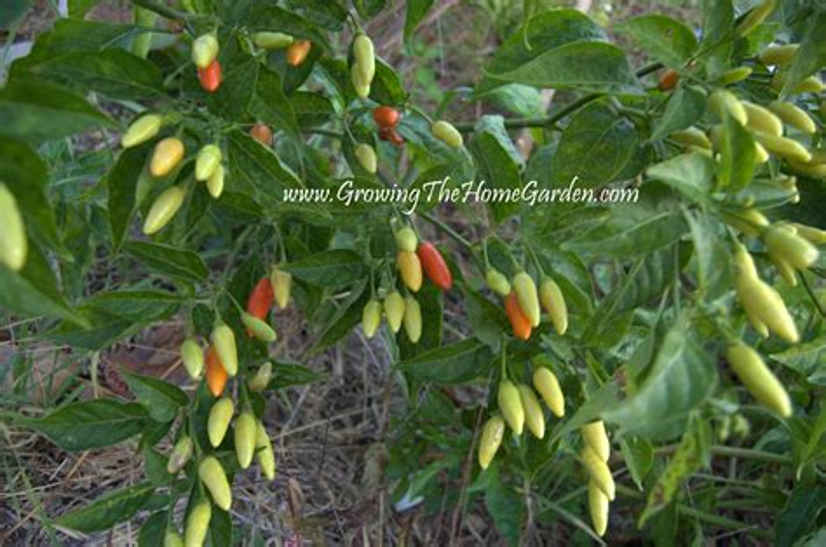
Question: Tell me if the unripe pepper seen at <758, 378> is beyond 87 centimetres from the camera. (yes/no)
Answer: No

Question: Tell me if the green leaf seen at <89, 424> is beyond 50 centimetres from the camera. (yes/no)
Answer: Yes

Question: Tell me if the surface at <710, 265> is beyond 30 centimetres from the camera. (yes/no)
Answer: Yes

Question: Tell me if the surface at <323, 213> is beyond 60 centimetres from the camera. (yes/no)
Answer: Yes

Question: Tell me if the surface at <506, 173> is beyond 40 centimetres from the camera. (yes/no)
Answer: Yes

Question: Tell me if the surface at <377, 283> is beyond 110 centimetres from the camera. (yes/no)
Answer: No

